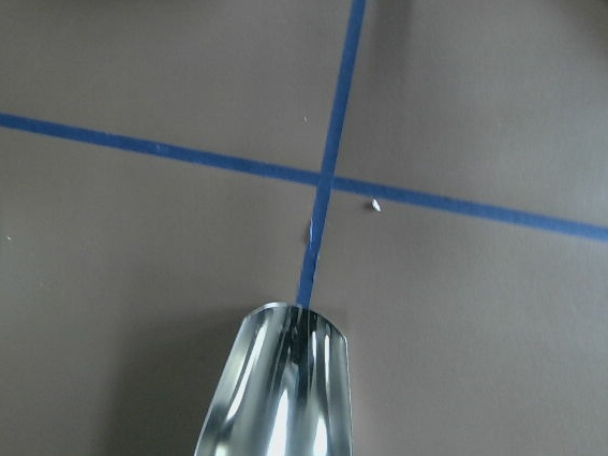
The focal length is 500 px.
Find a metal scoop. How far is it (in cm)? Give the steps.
Location: (286, 351)
Endpoints: (217, 390), (349, 390)
Size in pixels = 349 - 217 = 132 px
True size: about 8.7 cm
Depth = focal length * true size / size in pixels = 500 * 8.7 / 132 = 33.0 cm
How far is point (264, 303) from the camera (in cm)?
34.8
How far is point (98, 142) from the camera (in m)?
0.360
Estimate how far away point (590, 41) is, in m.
0.360
